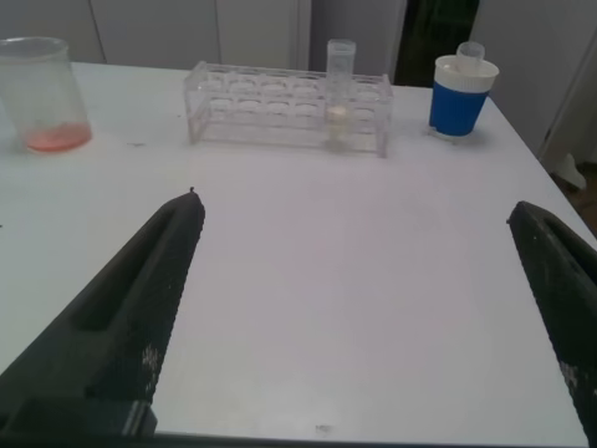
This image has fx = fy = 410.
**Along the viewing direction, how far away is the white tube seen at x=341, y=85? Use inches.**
18.2 in

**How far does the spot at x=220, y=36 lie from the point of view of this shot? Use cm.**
134.8 cm

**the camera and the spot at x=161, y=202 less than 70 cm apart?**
yes

